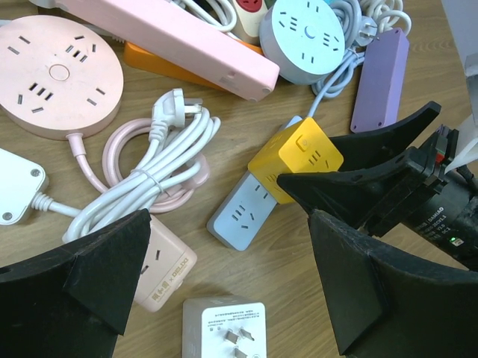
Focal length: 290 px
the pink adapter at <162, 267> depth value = 225 millimeters
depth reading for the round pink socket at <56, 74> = 237 millimeters
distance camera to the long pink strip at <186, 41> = 248 millimeters
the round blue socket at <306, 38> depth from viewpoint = 318 millimeters
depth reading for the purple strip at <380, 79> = 402 millimeters
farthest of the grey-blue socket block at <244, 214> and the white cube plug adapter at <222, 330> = The grey-blue socket block
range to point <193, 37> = 249 millimeters
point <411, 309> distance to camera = 63 millimeters
